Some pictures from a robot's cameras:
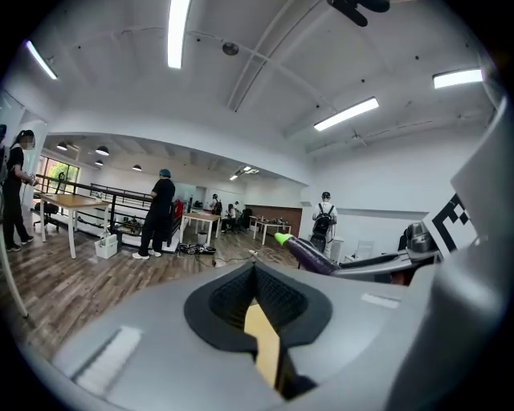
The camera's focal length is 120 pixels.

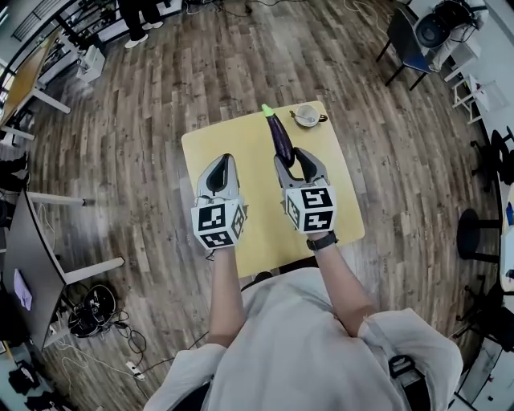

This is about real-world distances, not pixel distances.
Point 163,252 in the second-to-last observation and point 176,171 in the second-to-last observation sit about 4.53 metres from each other.
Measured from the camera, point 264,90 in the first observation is 2.04 metres away.
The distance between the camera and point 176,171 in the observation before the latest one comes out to 5.15 metres.
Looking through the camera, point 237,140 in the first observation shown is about 2.72 metres away.
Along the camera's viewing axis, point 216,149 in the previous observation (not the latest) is 2.50 metres out.
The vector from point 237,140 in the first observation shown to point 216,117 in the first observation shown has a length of 0.77 metres.
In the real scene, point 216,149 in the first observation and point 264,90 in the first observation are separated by 1.68 metres, point to point.
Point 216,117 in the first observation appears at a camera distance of 2.47 metres.
